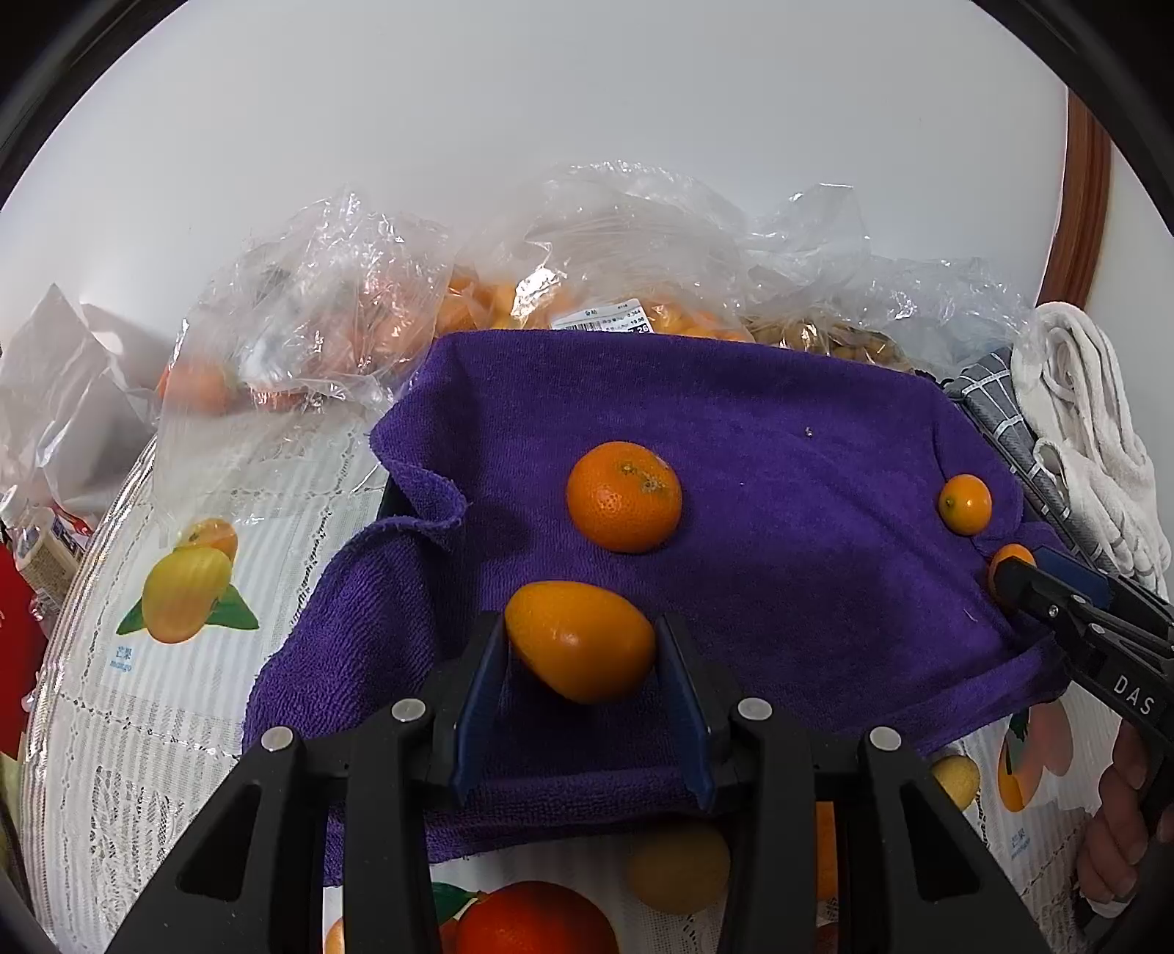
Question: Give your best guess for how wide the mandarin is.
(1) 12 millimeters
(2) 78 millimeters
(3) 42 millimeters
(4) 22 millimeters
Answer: (3)

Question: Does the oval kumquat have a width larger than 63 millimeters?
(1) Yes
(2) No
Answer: (2)

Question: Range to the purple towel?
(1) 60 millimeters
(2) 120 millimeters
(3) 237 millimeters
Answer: (3)

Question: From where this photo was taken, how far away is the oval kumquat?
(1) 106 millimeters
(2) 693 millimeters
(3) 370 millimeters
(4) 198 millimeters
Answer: (1)

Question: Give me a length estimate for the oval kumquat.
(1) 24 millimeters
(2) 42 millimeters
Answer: (2)

